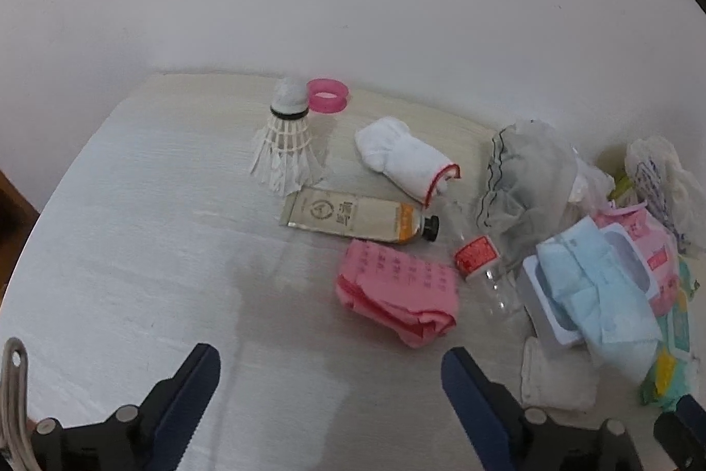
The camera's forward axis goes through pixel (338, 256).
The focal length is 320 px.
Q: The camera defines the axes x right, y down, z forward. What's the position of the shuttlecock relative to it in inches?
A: (-1.4, -2.8, 8.6)
